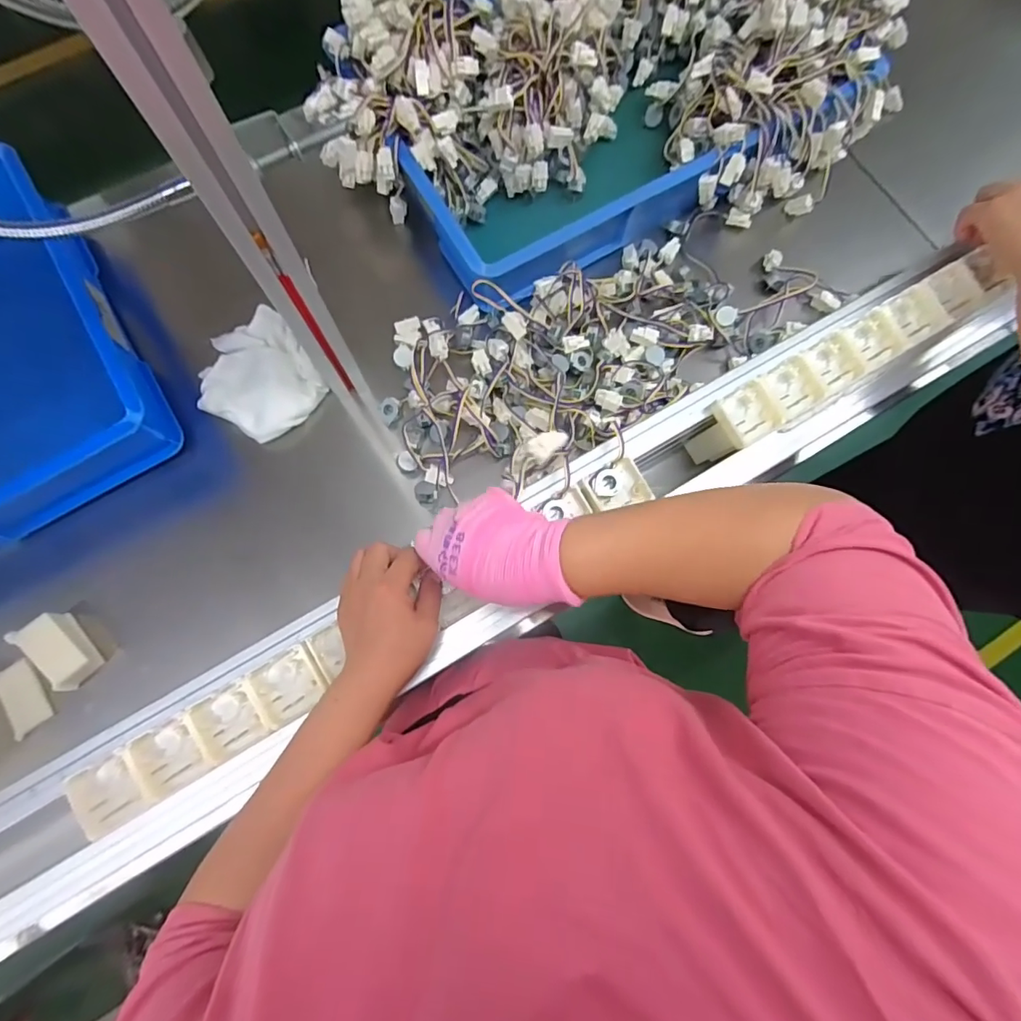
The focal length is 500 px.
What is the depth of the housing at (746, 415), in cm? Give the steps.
Edges: (723, 430), (769, 400)
Actual span ~ 5.3 cm
Apparent span = sqrt((769 - 723)**2 + (430 - 400)**2) = 55 px
Distance from the camera = focal length * actual span / apparent span = 500 * 5.3 / 55 = 48.2 cm
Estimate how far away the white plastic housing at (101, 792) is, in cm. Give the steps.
Edges: (74, 815), (135, 780)
Actual span ~ 5.6 cm
Apparent span = sqrt((135 - 74)**2 + (815 - 780)**2) = 70 px
Distance from the camera = focal length * actual span / apparent span = 500 * 5.6 / 70 = 40.0 cm
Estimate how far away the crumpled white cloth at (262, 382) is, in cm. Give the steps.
Edges: (215, 337), (284, 434)
Actual span ~ 14.3 cm
Apparent span = sqrt((284 - 215)**2 + (434 - 337)**2) = 119 px
Distance from the camera = focal length * actual span / apparent span = 500 * 14.3 / 119 = 60.1 cm
